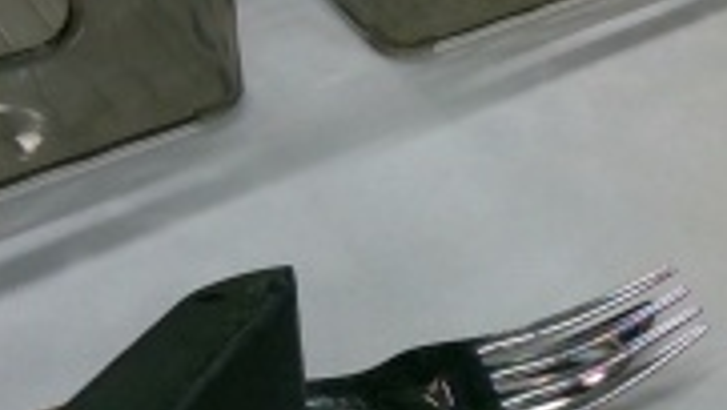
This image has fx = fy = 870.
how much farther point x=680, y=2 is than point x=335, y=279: 3.0 inches
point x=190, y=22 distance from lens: 7.7 inches
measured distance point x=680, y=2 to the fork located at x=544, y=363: 5.8 inches
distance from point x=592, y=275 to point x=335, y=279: 2.2 inches
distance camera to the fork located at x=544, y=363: 6.6 inches
